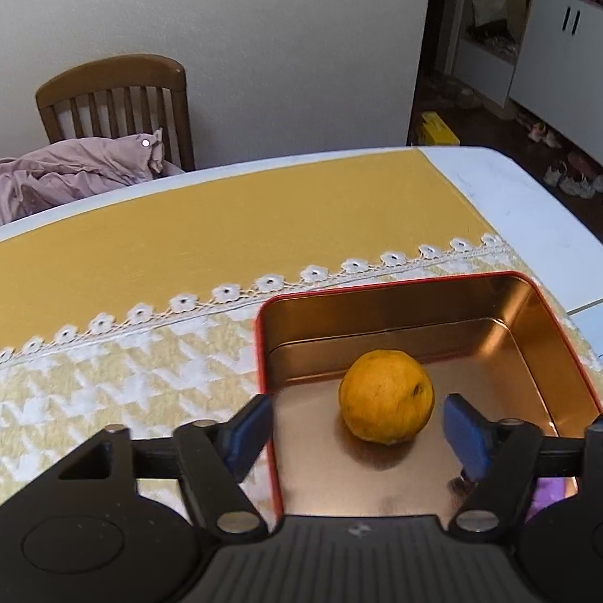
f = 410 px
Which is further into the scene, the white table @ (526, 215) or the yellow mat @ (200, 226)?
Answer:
the white table
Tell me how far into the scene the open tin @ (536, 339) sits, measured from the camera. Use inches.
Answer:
10.4 in
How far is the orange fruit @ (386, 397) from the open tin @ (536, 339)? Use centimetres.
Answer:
12.6 cm
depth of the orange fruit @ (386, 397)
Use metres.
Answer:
0.207 m
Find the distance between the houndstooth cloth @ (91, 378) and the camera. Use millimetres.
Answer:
250 mm
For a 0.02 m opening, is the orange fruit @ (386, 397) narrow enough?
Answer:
no
